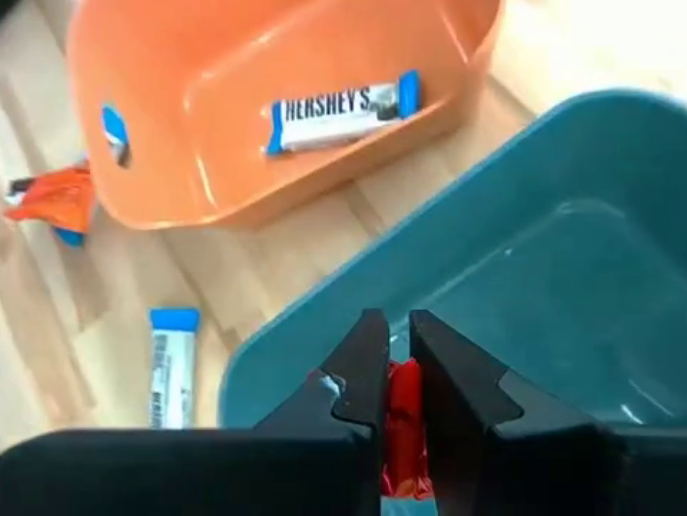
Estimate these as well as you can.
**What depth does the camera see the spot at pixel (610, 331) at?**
8.1 inches

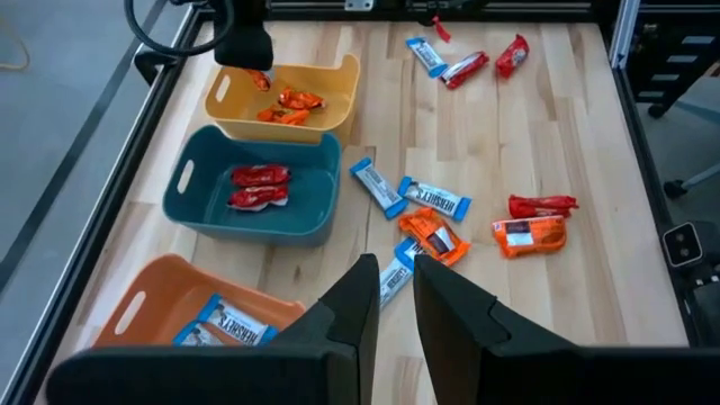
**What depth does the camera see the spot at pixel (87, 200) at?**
62.6 inches

